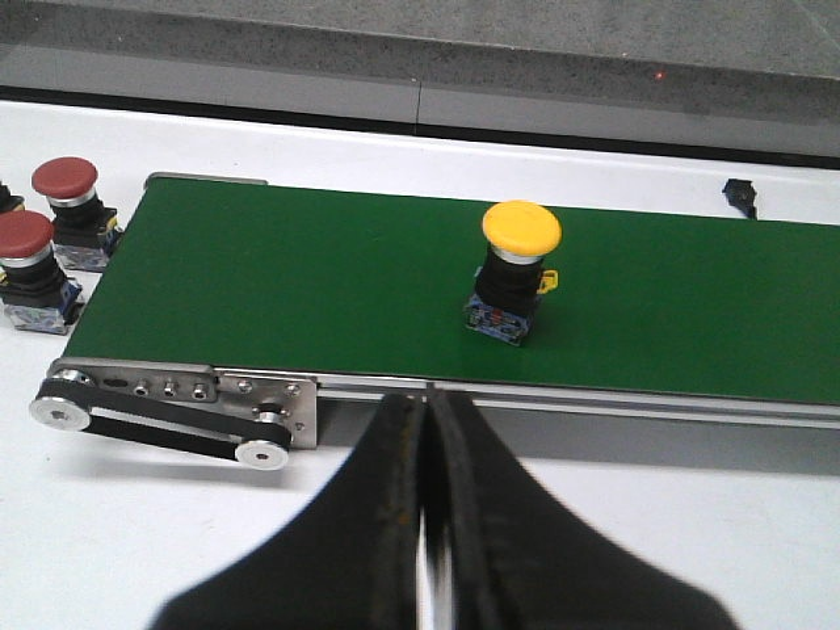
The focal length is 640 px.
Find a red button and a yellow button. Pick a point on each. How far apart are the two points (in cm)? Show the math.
Red button: pixel (62, 177), depth ~ 40.6 cm
Yellow button: pixel (520, 229), depth ~ 31.0 cm
Difference across the image ~ 27.5 cm
Depth difference = 40.6 - 31.0 = 9.6 cm
Total distance = sqrt(difference across the image**2 + depth difference**2) = sqrt(27.5**2 + 9.6**2) = 29.1 cm
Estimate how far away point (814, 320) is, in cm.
38.1
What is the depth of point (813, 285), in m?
0.403
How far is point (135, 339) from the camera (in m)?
0.332
